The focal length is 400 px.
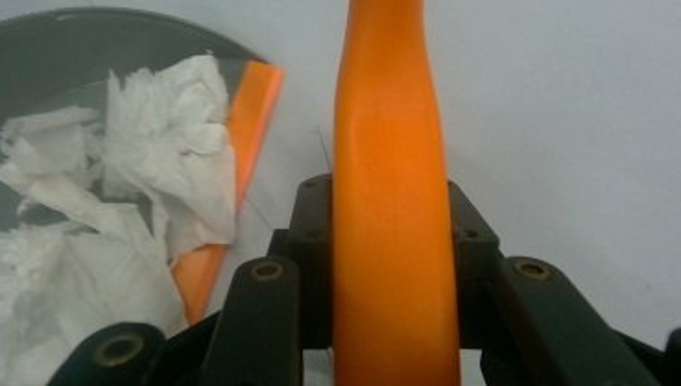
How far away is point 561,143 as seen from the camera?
164 millimetres

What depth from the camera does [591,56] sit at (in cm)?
17.8

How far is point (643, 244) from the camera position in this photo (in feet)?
0.483

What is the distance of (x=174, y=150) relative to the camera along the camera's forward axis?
16.9 centimetres

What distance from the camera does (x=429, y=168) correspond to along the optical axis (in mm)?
82

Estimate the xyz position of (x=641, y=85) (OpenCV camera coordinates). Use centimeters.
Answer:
(12.9, -4.6, 17.1)

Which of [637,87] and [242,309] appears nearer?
[242,309]

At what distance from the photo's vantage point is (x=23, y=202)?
17.8 cm

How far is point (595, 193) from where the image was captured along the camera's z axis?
0.155 meters

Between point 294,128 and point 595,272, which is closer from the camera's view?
point 595,272

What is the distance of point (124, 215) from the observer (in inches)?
6.62

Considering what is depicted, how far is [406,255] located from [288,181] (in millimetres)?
102

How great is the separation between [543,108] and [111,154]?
0.189 metres

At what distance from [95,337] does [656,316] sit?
0.546 ft

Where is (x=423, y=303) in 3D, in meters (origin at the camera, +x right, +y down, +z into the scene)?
(0.015, 0.020, 0.073)

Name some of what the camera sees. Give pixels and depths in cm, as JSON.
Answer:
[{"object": "orange strip", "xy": [250, 130], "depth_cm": 17.7}, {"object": "paper", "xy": [131, 213], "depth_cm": 16.9}]

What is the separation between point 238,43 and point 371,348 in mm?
173
